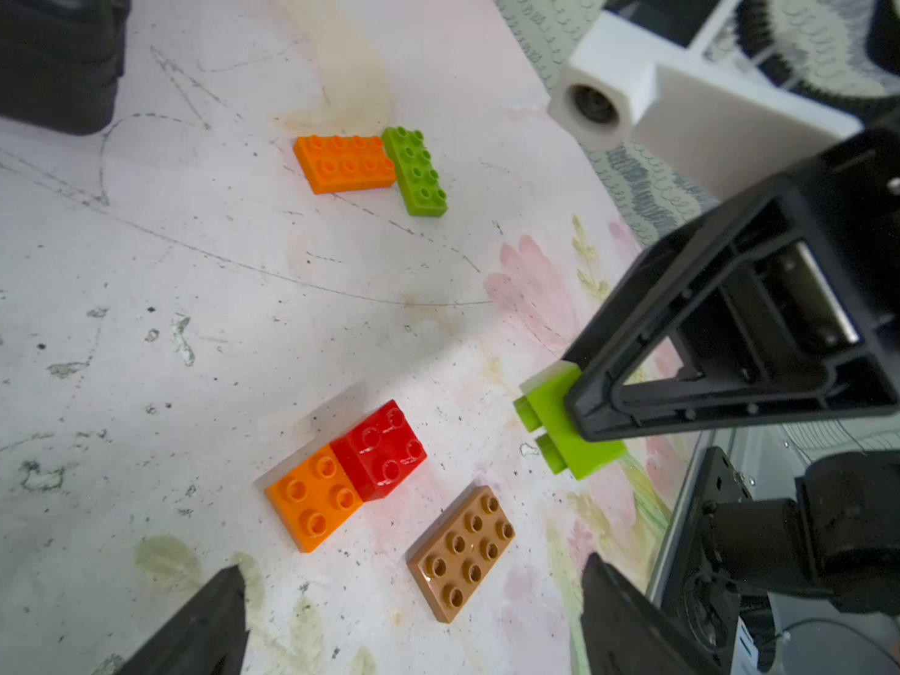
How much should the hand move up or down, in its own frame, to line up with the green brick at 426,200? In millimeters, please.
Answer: up by 49 millimeters
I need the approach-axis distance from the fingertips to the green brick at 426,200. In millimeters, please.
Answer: 243 millimeters
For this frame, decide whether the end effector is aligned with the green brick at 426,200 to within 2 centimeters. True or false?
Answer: false
